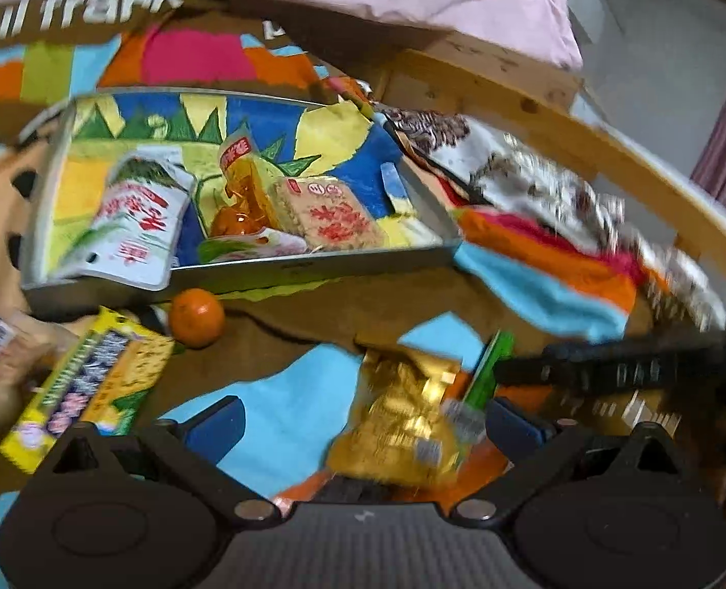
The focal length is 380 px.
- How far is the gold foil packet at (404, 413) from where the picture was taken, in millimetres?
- 188 millimetres.
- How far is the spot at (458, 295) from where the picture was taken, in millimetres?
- 310 millimetres.
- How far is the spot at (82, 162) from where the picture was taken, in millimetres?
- 256 millimetres.
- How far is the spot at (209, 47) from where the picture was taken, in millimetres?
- 369 millimetres.
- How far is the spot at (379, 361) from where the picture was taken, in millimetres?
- 226 millimetres.
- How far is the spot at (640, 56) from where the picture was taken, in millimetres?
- 1613 millimetres.
